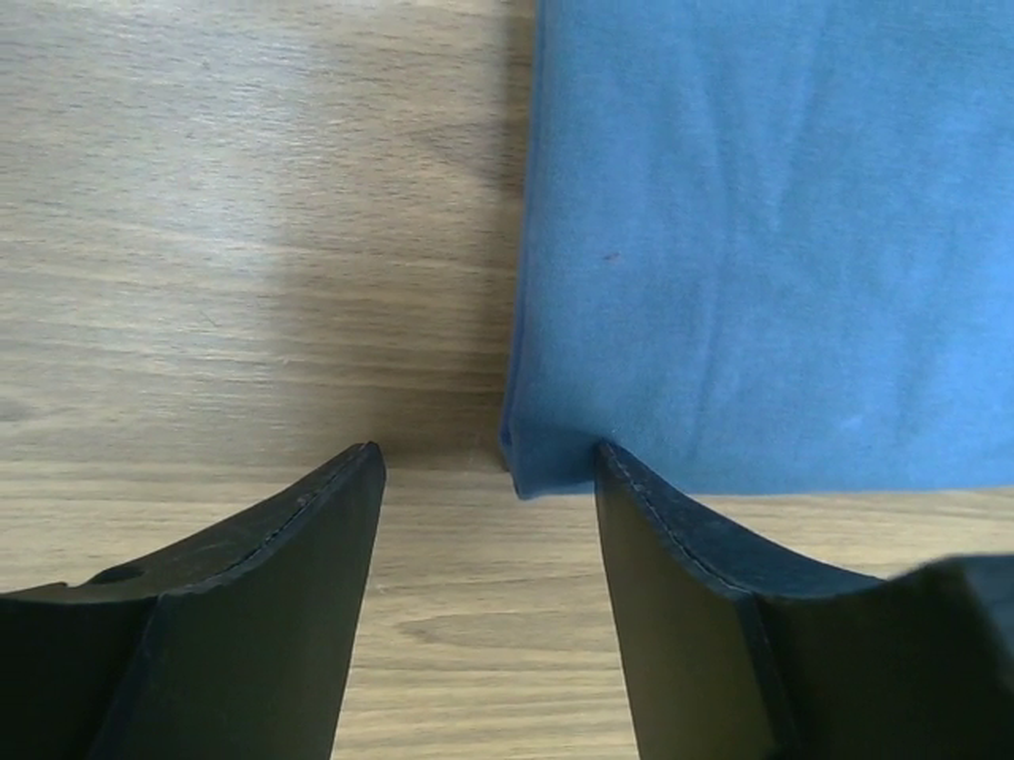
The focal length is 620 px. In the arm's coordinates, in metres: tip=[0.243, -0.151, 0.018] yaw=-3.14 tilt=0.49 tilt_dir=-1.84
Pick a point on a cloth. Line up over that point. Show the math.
Cloth: pixel (766, 284)
Where the gripper would land: (483, 440)
Error right in the image ≈ 0.064 m
Error up in the image ≈ 0.040 m
Image right, in the arm's axes = (cos(yaw), sin(yaw)) = (cos(-3.14), sin(-3.14)) = (-1.000, -0.002)
Image up, in the arm's axes = (-sin(yaw), cos(yaw)) = (0.002, -1.000)
Move = error right · image right + error up · image up = 0.064 · (-1.000, -0.002) + 0.040 · (0.002, -1.000) = (-0.064, -0.040) m
New position = tip + move = (0.243, -0.151) + (-0.064, -0.040) = (0.179, -0.191) m
Distance to move = √((-0.064)² + (-0.040)²) = 0.075 m
Lined up before moving (within 0.02 m)? 0.075 ≥ 0.02, so no
